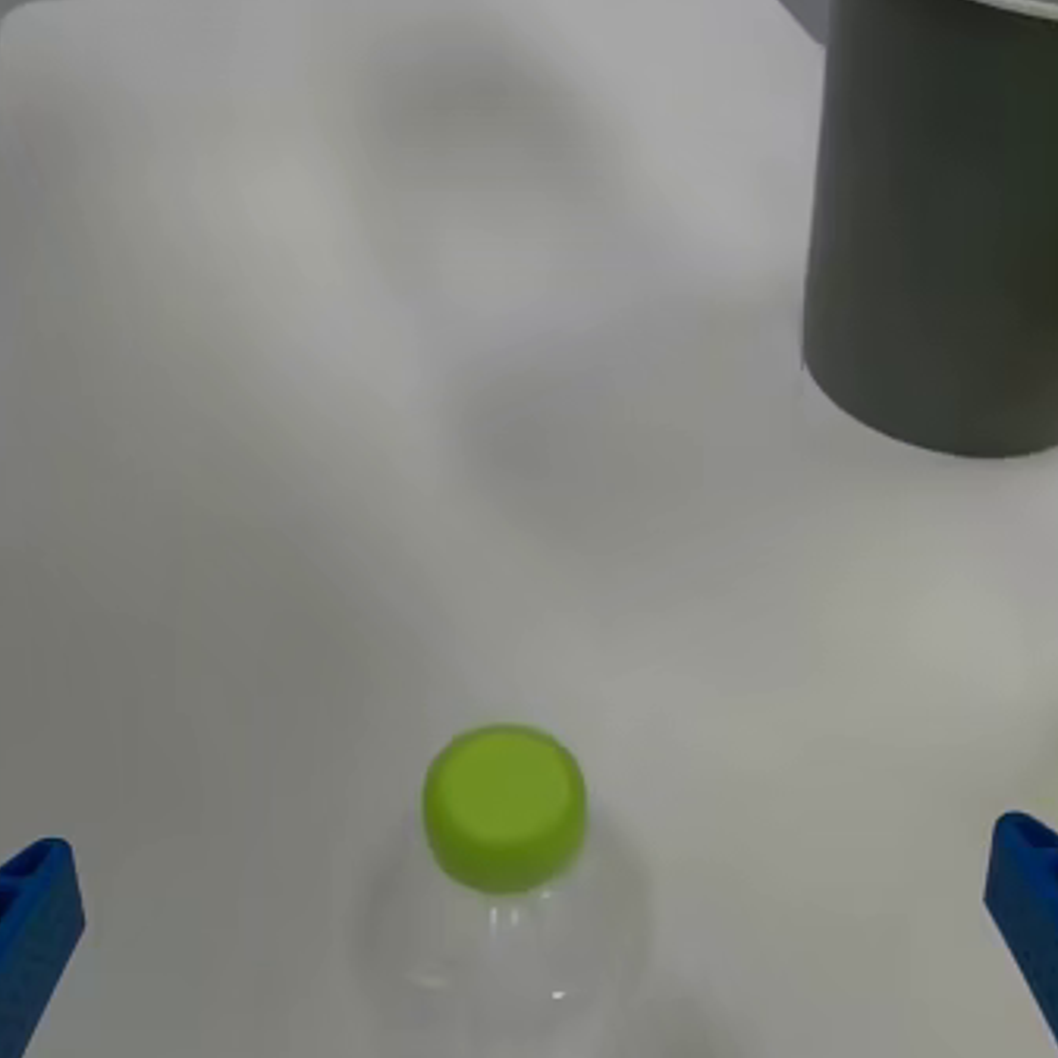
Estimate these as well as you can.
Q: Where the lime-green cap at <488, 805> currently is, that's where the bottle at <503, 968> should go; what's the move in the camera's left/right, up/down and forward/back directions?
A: Left by 3 millimetres; up by 35 millimetres; back by 12 millimetres.
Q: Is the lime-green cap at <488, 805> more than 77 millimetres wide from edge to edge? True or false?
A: False.
